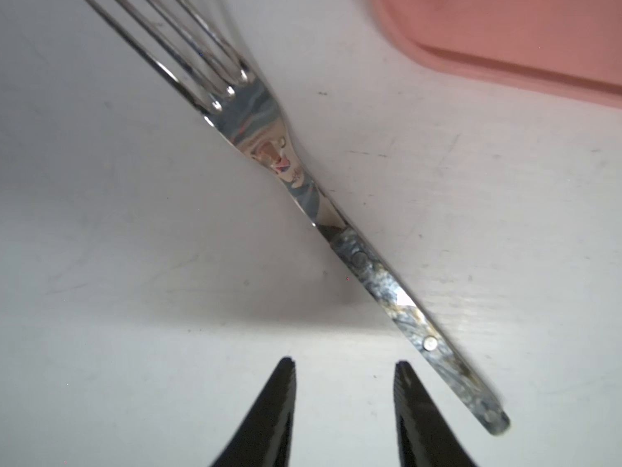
The silver fork at <234, 102> is the target; the vertical direction the pink tray at <523, 30> needs to travel in the image is down.
In image terms, to be aligned with the gripper, the pink tray at <523, 30> must travel to the left.
In image coordinates, the silver fork at <234, 102> lies on the following side of the gripper: left.
